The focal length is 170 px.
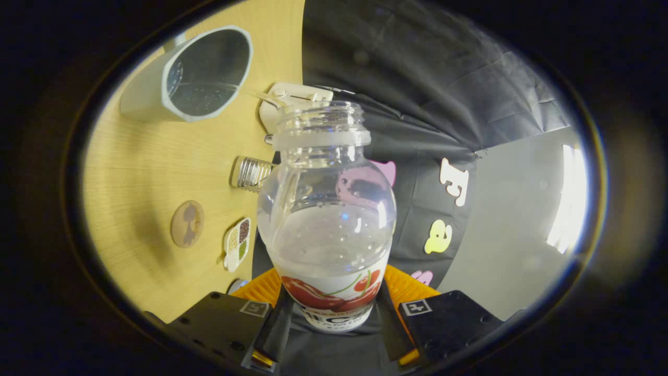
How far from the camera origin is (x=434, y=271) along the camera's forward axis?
3.271 feet

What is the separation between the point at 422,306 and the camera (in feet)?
0.200

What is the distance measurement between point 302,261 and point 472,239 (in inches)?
63.37

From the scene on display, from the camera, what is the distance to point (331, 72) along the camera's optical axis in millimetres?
677

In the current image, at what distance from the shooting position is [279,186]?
71mm

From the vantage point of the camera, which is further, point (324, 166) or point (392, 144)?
point (392, 144)

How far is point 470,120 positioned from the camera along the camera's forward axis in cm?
78.9

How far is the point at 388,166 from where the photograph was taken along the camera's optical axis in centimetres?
90.5

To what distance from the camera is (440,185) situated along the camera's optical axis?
1.006 metres

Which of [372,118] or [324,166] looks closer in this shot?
[324,166]

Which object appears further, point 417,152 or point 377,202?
point 417,152

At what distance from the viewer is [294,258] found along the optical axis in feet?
0.226

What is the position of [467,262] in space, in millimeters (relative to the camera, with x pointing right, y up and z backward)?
(1171, -703, -1094)

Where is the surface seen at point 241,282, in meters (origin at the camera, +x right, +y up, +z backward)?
(-0.313, -0.329, -0.422)

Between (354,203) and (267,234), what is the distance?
4.3 cm

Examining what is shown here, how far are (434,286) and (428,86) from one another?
1.577m
